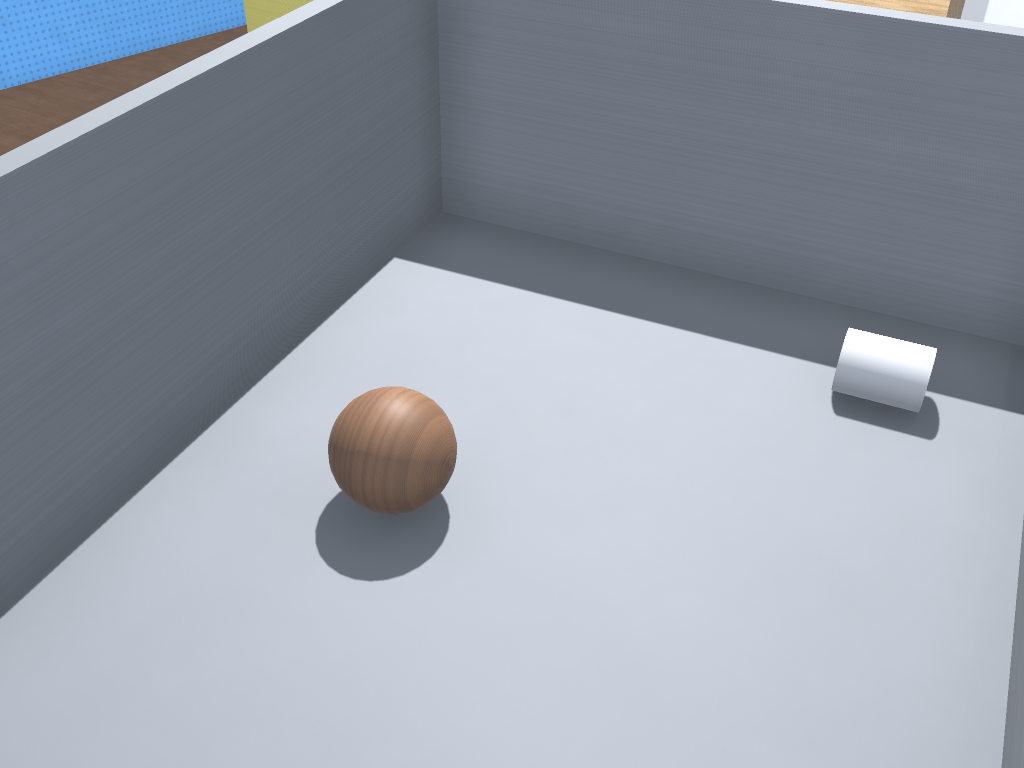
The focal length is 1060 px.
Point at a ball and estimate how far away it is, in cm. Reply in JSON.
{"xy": [392, 450], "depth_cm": 44.1}
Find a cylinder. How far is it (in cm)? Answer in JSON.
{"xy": [884, 369], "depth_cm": 52.9}
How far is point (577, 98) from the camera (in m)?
0.625
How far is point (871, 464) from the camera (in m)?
0.510
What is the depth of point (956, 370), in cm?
57.4
